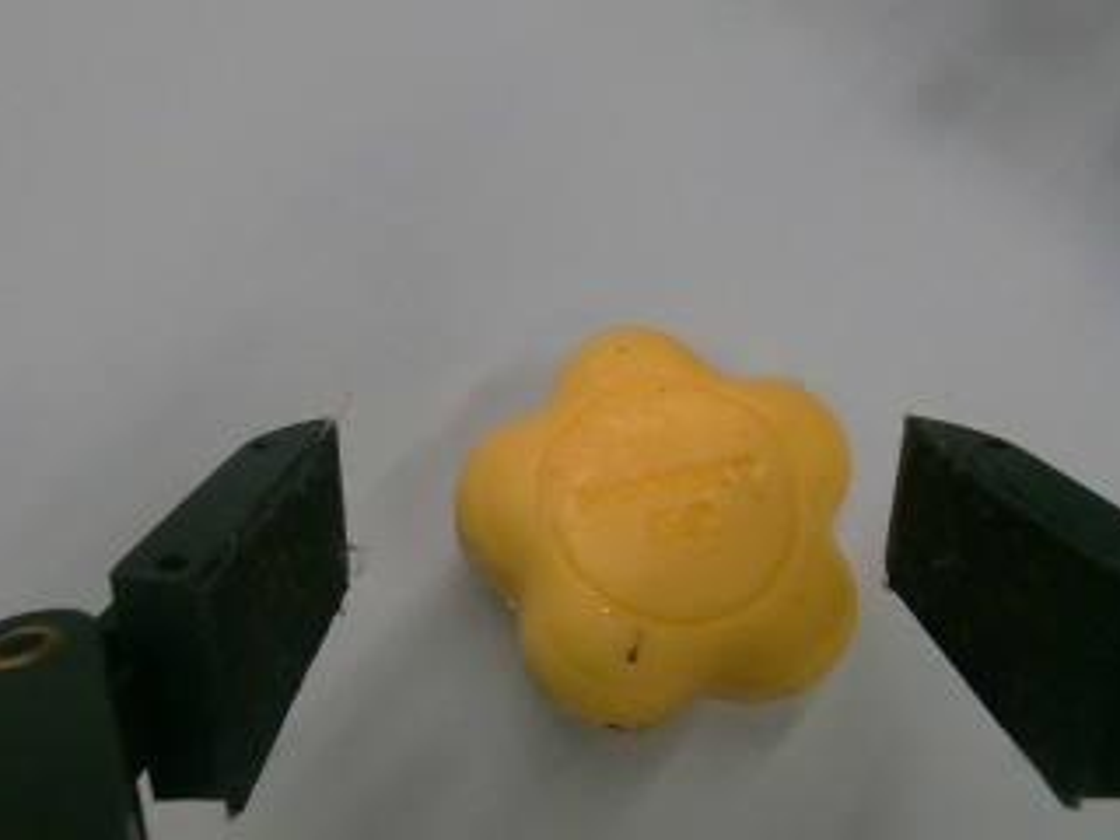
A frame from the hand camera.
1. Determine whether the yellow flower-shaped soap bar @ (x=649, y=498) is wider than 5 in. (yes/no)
No
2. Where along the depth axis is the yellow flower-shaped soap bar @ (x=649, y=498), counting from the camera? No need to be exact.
11 cm
